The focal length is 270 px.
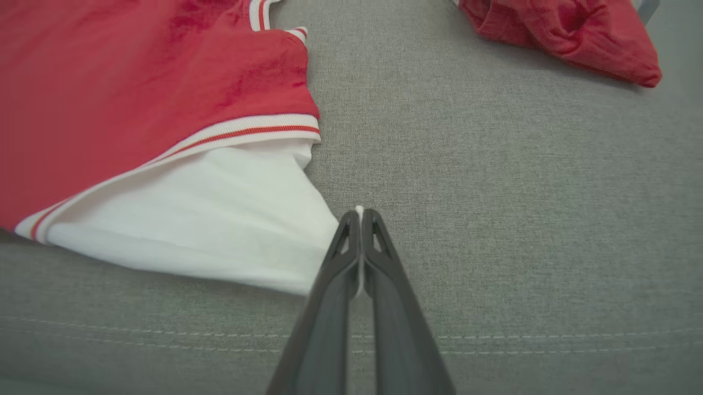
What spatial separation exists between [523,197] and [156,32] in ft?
0.86

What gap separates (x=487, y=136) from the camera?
0.16 m

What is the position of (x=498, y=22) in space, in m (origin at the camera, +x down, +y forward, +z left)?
(-0.128, 0.191, -0.107)

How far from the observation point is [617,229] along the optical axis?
133mm

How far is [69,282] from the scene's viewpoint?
0.13m

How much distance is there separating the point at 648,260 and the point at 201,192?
218 mm

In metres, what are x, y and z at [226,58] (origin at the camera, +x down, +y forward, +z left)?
(-0.089, 0.170, 0.080)

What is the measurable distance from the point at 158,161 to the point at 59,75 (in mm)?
131

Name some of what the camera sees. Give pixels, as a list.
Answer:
- white sleeve (208, 219)

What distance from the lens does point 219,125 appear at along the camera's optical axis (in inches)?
5.69

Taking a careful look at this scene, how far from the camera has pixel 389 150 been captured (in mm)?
157

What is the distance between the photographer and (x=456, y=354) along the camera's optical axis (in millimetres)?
113

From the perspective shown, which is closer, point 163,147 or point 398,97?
point 163,147

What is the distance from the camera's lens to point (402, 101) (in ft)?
0.57

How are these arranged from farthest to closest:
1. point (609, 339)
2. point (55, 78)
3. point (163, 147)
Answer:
point (55, 78), point (163, 147), point (609, 339)

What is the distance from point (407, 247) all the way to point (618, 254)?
103 millimetres

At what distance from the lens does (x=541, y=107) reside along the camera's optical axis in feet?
0.57

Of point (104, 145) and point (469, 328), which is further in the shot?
point (104, 145)
